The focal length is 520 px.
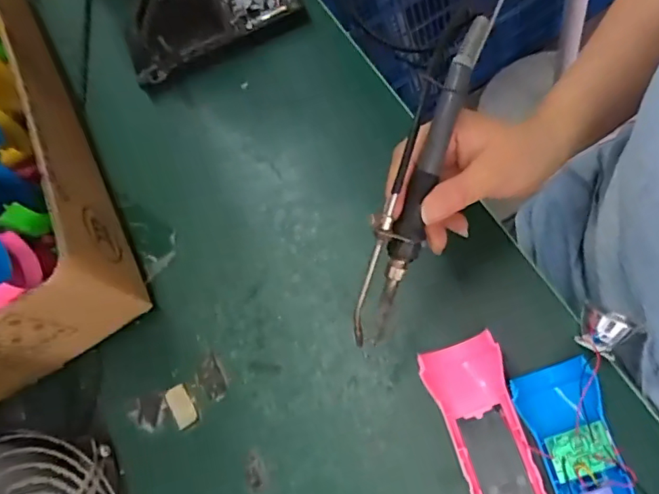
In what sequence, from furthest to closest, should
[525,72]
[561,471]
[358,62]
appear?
[525,72] → [358,62] → [561,471]

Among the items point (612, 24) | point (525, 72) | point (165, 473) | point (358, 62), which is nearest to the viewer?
point (612, 24)

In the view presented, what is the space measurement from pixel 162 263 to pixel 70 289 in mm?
89

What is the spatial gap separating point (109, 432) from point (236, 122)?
259 mm

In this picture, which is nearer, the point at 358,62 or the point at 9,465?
the point at 9,465

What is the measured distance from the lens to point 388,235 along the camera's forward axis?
0.299m

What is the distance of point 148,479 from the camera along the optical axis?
0.377 meters

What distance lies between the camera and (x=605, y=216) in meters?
0.333

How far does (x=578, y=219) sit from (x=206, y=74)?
347 mm

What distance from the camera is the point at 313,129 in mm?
461

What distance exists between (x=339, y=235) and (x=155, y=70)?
0.753 ft

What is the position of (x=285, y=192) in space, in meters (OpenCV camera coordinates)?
(-0.033, -0.044, 0.434)

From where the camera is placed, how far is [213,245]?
0.430 metres

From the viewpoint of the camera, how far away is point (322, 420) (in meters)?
0.357

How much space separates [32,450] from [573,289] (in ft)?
1.237

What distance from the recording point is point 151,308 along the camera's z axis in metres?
0.418

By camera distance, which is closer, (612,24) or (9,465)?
(9,465)

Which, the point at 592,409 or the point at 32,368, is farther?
the point at 32,368

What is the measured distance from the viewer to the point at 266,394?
0.377m

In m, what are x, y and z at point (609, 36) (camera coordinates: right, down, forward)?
(0.192, -0.145, 0.333)

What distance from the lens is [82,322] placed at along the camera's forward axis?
388 millimetres

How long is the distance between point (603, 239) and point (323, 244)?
205mm

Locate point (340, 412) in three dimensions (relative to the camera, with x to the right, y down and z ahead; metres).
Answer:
(0.009, 0.111, 0.355)
